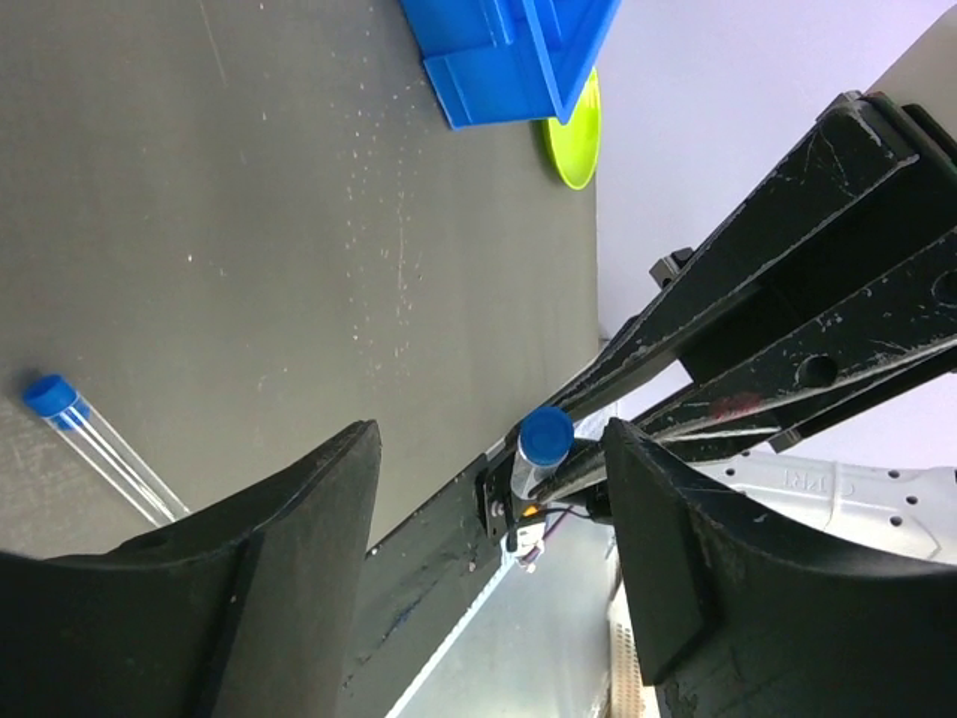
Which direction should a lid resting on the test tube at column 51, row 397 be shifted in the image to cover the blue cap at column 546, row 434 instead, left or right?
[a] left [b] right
[b] right
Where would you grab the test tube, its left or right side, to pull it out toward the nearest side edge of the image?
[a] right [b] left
[b] left
